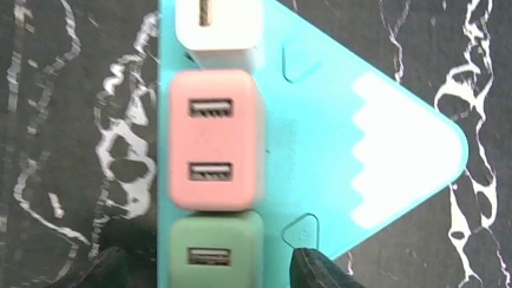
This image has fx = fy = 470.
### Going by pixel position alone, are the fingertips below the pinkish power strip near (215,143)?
Yes

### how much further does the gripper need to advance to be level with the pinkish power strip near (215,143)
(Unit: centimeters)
2.3

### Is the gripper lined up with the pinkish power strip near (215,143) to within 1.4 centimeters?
No

